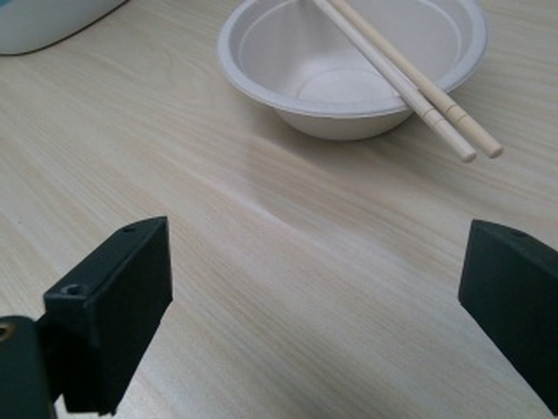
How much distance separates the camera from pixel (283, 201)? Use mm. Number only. 185
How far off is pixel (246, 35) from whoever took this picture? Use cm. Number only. 21.0
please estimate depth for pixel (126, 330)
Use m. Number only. 0.073
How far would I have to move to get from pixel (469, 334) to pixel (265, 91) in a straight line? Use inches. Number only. 5.0
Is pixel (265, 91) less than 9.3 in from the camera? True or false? true
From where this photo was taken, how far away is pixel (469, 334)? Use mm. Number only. 139
